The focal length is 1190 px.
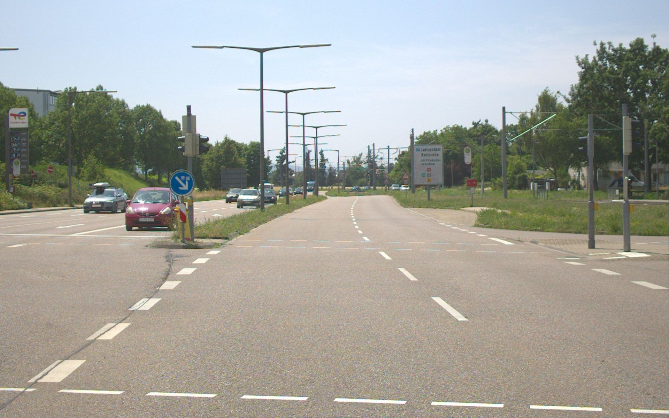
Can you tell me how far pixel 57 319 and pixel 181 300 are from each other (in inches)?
106

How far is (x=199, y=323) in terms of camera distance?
13.5 meters

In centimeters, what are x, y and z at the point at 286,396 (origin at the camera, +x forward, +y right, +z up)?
(878, -34, -140)

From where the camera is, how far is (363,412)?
320 inches

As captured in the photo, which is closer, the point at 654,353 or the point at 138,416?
the point at 138,416

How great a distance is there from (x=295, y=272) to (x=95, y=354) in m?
10.2

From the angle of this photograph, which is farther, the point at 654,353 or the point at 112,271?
the point at 112,271

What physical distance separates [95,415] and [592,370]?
4.35 metres

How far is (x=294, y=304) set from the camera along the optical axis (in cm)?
1559

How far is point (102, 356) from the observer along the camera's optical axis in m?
10.8

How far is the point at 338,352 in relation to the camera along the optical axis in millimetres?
11105

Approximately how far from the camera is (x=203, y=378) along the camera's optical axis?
959 cm

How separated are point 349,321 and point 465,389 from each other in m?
4.62

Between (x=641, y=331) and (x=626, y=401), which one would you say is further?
(x=641, y=331)

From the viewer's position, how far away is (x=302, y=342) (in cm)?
1174

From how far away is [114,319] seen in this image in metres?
13.9

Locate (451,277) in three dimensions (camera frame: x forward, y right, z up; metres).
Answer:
(20.51, 2.05, -1.23)

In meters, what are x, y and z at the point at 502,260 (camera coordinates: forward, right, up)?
(26.04, 3.72, -1.20)

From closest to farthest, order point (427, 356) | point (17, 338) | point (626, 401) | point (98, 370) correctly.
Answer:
point (626, 401) → point (98, 370) → point (427, 356) → point (17, 338)

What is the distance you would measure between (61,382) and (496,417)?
11.5 ft

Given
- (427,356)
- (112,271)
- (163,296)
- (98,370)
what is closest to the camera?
(98,370)

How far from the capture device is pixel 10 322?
1335cm

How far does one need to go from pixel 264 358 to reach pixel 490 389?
7.87 ft
